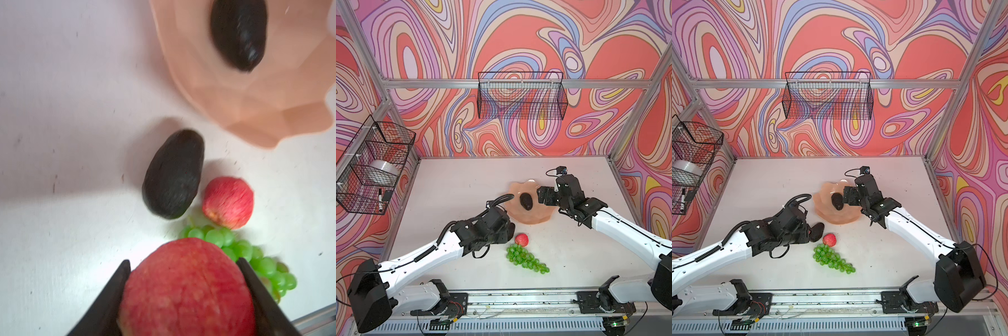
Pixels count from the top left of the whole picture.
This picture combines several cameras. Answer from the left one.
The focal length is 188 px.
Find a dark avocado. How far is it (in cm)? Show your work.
Pixel: (172, 174)
Opposite edges: (161, 217), (188, 128)
Apparent size = sqrt((188 - 161)**2 + (217 - 128)**2) = 93 px
Actual size ~ 8.7 cm
Depth = focal length * actual size / apparent size = 188 * 8.7 / 93 = 17.6 cm
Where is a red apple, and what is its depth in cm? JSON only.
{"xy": [185, 293], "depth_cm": 6.2}
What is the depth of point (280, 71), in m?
0.265
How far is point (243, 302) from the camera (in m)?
0.064
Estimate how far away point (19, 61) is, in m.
0.189
